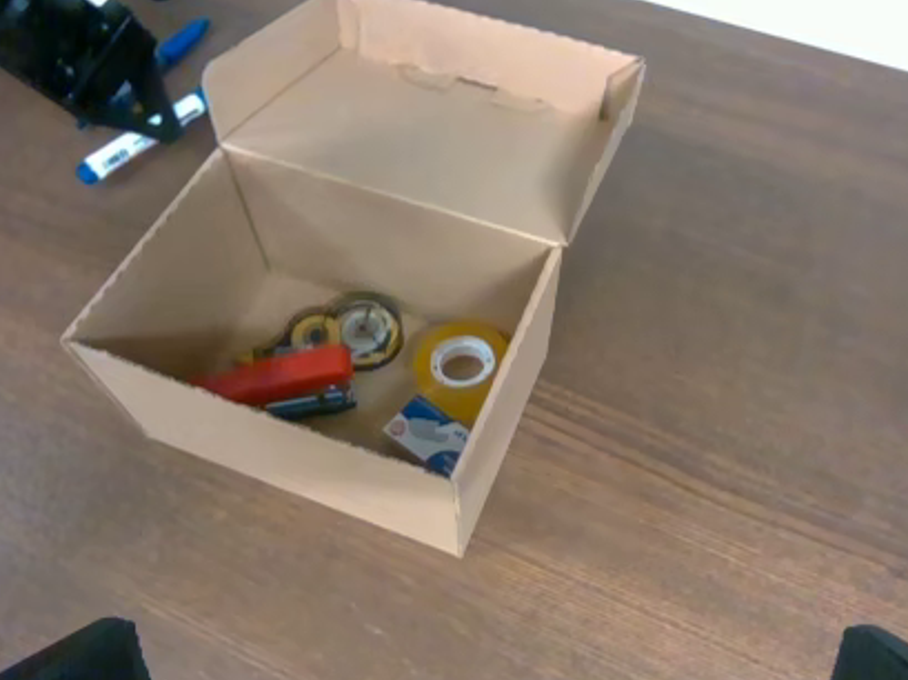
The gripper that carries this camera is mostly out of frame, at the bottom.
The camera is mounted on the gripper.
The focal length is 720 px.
Tell the distance of the fingers tips to the tape roll @ [460, 352]. Answer in m. Round it.
about 0.33 meters

